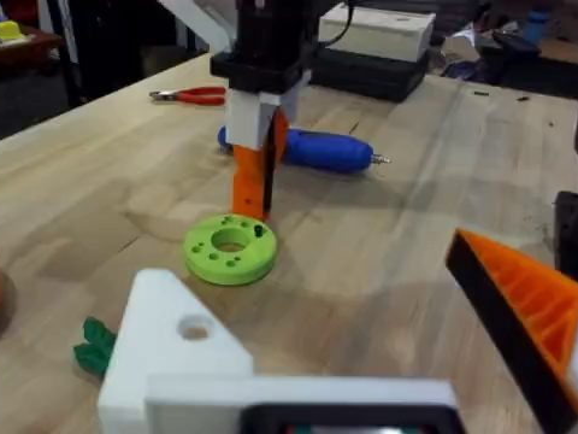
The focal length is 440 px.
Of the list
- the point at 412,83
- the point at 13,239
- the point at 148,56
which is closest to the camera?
the point at 13,239

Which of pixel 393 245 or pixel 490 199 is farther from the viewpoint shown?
pixel 490 199

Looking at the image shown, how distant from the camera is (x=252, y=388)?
10.1 cm

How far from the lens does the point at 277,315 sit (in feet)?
1.231

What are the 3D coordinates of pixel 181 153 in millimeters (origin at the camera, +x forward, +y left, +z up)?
(597, 149, 87)

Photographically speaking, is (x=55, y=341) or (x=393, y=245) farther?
(x=393, y=245)

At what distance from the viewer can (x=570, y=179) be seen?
617 mm

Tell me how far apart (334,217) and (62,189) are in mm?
324

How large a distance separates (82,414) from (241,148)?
0.840 ft

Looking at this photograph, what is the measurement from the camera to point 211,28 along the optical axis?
37.2 centimetres

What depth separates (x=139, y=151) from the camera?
0.595 m

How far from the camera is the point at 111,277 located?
39.4 cm

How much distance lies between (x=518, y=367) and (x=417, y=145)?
1.772ft

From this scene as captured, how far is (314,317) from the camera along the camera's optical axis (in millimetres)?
377

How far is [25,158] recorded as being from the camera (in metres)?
0.559

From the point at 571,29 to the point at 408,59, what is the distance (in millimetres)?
1665

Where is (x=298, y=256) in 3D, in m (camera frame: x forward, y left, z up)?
(0.440, -0.009, -0.039)

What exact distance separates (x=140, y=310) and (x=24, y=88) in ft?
12.349

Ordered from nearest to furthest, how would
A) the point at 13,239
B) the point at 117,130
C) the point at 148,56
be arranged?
the point at 13,239 < the point at 117,130 < the point at 148,56

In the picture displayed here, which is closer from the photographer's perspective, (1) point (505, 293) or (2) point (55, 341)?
(1) point (505, 293)

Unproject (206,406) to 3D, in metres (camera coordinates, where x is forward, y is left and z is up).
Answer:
(0.099, 0.019, -0.043)

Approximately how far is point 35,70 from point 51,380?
399.3cm

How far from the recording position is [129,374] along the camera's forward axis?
0.113 metres
